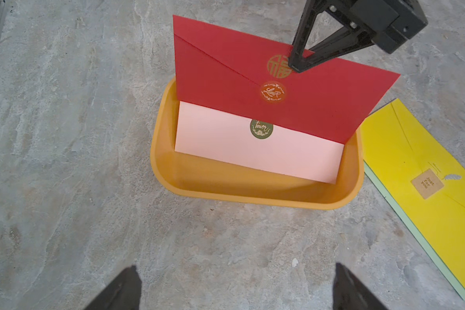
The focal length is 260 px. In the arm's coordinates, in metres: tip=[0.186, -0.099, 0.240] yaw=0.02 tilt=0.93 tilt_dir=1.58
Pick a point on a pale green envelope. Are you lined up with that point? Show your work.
Pale green envelope: at (427, 247)
Where the gripper would land if lowered vertically: (236, 265)
Error right in the image ≈ 0.229 m
Error up in the image ≈ 0.017 m
Image right, in the arm's axes = (cos(yaw), sin(yaw)) = (cos(0.02), sin(0.02)) = (1.000, 0.020)
Image up, in the arm's axes = (-sin(yaw), cos(yaw)) = (-0.020, 1.000)
Move = error right × image right + error up × image up = 0.229 × (1.000, 0.020) + 0.017 × (-0.020, 1.000) = (0.229, 0.022) m
Goal = tip + move = (0.186, -0.099) + (0.229, 0.022) = (0.415, -0.077) m
Distance to move = √(0.229² + 0.022²) = 0.230 m
Lined up (within 0.02 m)? 0.230 ≥ 0.02, so no
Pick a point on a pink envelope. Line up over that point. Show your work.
Pink envelope: at (258, 144)
Where the gripper would land if lowered vertically: (236, 265)
Error right in the image ≈ 0.030 m
Error up in the image ≈ 0.132 m
Image right, in the arm's axes = (cos(yaw), sin(yaw)) = (cos(0.02), sin(0.02)) = (1.000, 0.020)
Image up, in the arm's axes = (-sin(yaw), cos(yaw)) = (-0.020, 1.000)
Move = error right × image right + error up × image up = 0.030 × (1.000, 0.020) + 0.132 × (-0.020, 1.000) = (0.027, 0.133) m
Goal = tip + move = (0.186, -0.099) + (0.027, 0.133) = (0.213, 0.034) m
Distance to move = √(0.027² + 0.133²) = 0.136 m
Lined up before the move (within 0.02 m)? 0.136 ≥ 0.02, so no
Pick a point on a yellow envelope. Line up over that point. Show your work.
Yellow envelope: at (440, 188)
Where the gripper would land if lowered vertically: (236, 265)
Error right in the image ≈ 0.266 m
Error up in the image ≈ 0.083 m
Image right, in the arm's axes = (cos(yaw), sin(yaw)) = (cos(0.02), sin(0.02)) = (1.000, 0.020)
Image up, in the arm's axes = (-sin(yaw), cos(yaw)) = (-0.020, 1.000)
Move = error right × image right + error up × image up = 0.266 × (1.000, 0.020) + 0.083 × (-0.020, 1.000) = (0.264, 0.088) m
Goal = tip + move = (0.186, -0.099) + (0.264, 0.088) = (0.450, -0.011) m
Distance to move = √(0.264² + 0.088²) = 0.278 m
Lined up before the move (within 0.02 m)? 0.278 ≥ 0.02, so no
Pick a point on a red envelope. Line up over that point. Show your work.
Red envelope: at (278, 82)
Where the gripper would land if lowered vertically: (236, 265)
Error right in the image ≈ 0.049 m
Error up in the image ≈ 0.176 m
Image right, in the arm's axes = (cos(yaw), sin(yaw)) = (cos(0.02), sin(0.02)) = (1.000, 0.020)
Image up, in the arm's axes = (-sin(yaw), cos(yaw)) = (-0.020, 1.000)
Move = error right × image right + error up × image up = 0.049 × (1.000, 0.020) + 0.176 × (-0.020, 1.000) = (0.045, 0.177) m
Goal = tip + move = (0.186, -0.099) + (0.045, 0.177) = (0.231, 0.078) m
Distance to move = √(0.045² + 0.177²) = 0.183 m
Lined up before the move (within 0.02 m)? 0.183 ≥ 0.02, so no
